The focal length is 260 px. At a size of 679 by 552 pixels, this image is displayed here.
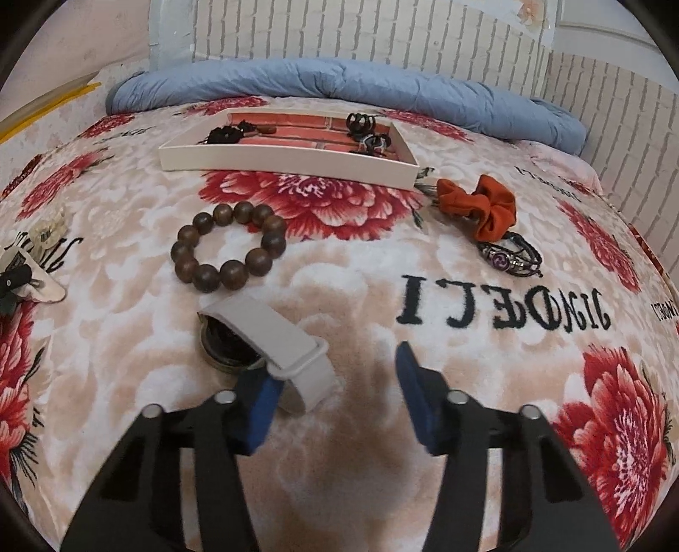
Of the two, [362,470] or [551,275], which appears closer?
[362,470]

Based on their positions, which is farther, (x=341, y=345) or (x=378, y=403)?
(x=341, y=345)

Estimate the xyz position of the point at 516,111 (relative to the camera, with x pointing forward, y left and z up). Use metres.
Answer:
(0.614, -0.616, 0.584)

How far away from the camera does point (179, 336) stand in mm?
132

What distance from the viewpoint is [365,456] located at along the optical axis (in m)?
0.098

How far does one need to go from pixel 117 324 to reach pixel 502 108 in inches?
41.87

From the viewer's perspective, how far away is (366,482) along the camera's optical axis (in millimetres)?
89

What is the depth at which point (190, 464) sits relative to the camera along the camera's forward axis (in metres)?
0.082

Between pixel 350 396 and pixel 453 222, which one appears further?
pixel 453 222

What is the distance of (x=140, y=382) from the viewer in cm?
10.5

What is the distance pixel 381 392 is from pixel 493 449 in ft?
0.244

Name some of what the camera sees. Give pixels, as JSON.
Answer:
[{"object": "brick wall", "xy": [382, 33]}]

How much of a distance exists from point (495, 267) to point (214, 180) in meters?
0.311

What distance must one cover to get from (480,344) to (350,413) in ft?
0.324

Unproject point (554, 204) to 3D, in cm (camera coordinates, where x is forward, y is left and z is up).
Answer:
(37.9, -43.2, 14.8)

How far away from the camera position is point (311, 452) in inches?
3.80

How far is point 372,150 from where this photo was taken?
0.327 metres

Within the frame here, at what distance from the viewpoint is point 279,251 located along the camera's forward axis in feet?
0.600
